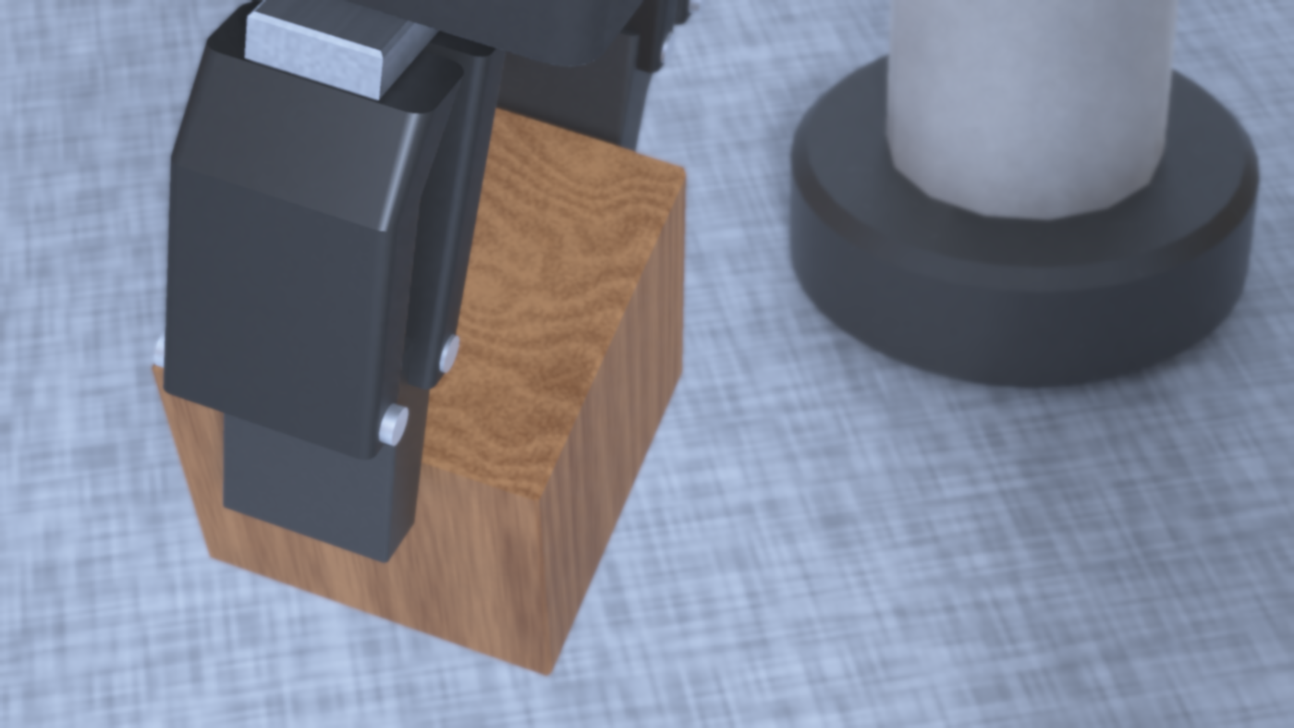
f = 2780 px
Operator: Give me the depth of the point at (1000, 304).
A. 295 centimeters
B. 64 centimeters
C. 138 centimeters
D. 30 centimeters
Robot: B
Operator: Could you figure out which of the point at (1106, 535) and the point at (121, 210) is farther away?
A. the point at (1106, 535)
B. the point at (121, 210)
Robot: B
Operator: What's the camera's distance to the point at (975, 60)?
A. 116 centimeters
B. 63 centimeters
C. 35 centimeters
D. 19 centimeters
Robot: B
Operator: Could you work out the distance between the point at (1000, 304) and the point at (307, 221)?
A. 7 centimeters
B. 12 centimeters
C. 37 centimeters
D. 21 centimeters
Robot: C
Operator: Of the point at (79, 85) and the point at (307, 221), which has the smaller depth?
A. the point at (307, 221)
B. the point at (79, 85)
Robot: A
